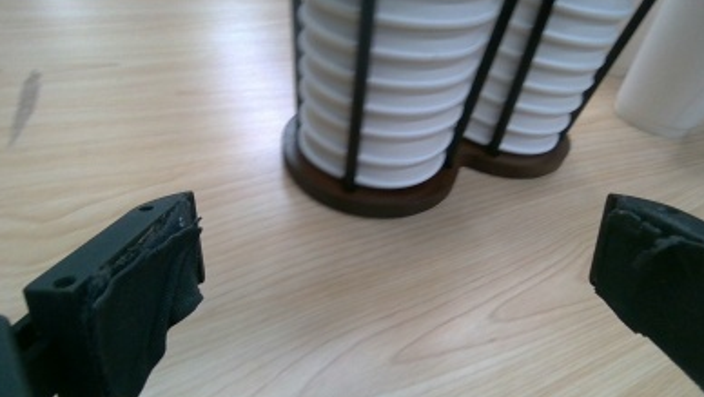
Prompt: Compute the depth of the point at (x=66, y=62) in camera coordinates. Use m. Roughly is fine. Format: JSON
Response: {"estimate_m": 0.29}

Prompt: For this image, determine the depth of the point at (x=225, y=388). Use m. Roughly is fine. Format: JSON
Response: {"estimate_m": 0.14}

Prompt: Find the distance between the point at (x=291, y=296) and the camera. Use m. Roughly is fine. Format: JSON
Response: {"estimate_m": 0.17}

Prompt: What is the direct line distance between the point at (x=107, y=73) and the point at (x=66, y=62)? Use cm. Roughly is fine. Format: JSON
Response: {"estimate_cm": 4}

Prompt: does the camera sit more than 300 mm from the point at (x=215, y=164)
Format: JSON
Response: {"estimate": false}

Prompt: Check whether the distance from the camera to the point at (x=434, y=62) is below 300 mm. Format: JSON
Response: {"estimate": true}

